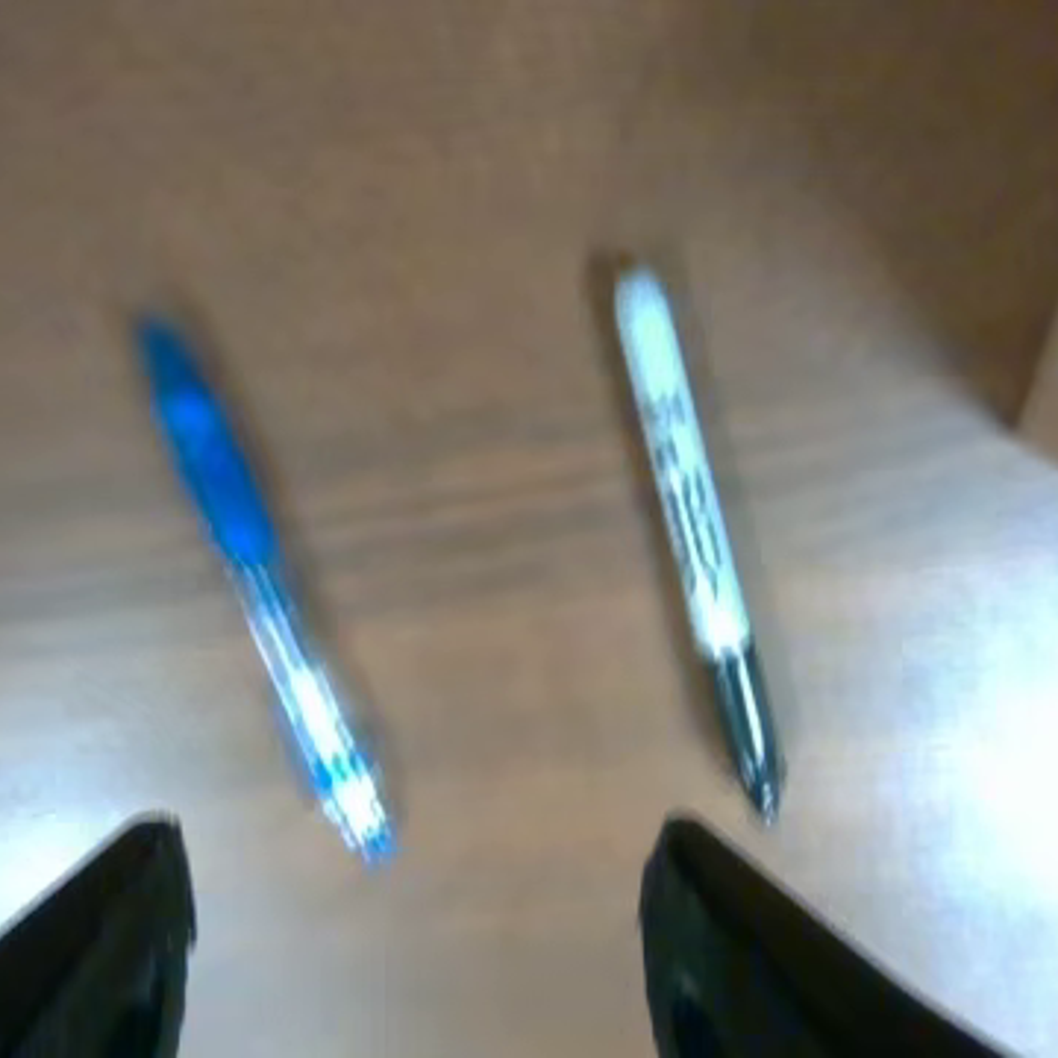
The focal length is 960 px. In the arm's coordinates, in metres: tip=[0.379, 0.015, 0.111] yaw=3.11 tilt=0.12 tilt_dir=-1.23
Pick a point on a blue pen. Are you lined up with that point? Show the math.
Blue pen: at (213, 468)
Going straight down, the gripper lands at: (454, 501)
Gap right in the picture: about -0.050 m
Gap up in the picture: about 0.007 m
Picture right, in the arm's axes = (cos(yaw), sin(yaw)) = (cos(3.11), sin(3.11)) = (-1.000, 0.032)
Picture up, in the arm's axes = (-sin(yaw), cos(yaw)) = (-0.032, -1.000)
Move = gap right * picture right + gap up * picture up = -0.050 * (-1.000, 0.032) + 0.007 * (-0.032, -1.000) = (0.050, -0.009) m
Target = tip + move = (0.379, 0.015) + (0.050, -0.009) = (0.429, 0.006) m
Distance to move = sqrt(0.050^2 + (-0.009)^2) = 0.051 m
Lined up (within 0.02 m)? 0.051 >= 0.02, so no
